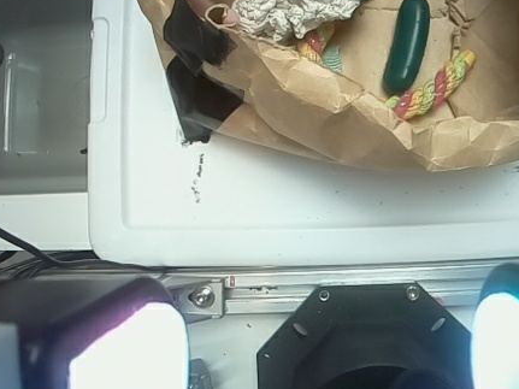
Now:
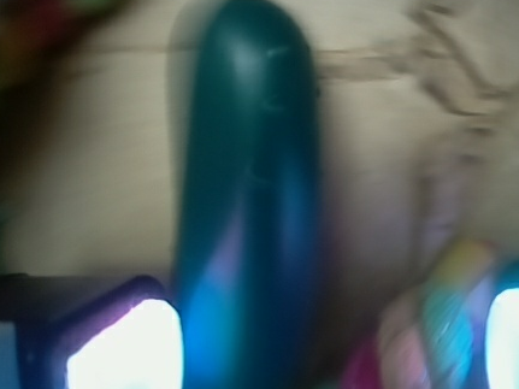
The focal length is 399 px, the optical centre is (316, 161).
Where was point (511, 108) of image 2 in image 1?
[470, 24]
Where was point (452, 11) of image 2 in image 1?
[456, 2]
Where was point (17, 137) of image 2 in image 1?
[341, 29]
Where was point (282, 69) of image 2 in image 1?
[420, 10]
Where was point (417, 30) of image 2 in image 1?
[447, 6]
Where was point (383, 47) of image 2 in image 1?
[439, 10]
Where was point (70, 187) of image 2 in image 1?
[357, 42]
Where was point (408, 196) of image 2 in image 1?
[446, 45]
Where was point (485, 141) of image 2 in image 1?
[464, 32]
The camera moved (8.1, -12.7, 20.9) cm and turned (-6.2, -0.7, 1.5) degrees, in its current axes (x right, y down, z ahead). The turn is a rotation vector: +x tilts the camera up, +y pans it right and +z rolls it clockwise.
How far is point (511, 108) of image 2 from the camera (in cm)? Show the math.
Match in image 1: (470, 24)
Lens distortion: small
Corrected for the turn = (470, 24) rotated by (6.2, 0.7, -1.5) degrees = (478, -32)
Parallax in y = -32 − 108 = -140 px
Pixels from centre = -32 − 161 = -193 px
Depth = (focal length × move down − pixels from centre × move ahead) ÷ parallax = (399 × (-12.7) − (-193) × 20.9) ÷ (-140) = (-5067.3 − (-4033.7)) ÷ (-140) = -1033.6 ÷ (-140) = 7.4 cm
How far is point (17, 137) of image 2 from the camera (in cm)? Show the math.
Match in image 1: (341, 29)
Lens distortion: too large to triangulate
Depth ≈ 7.8 cm
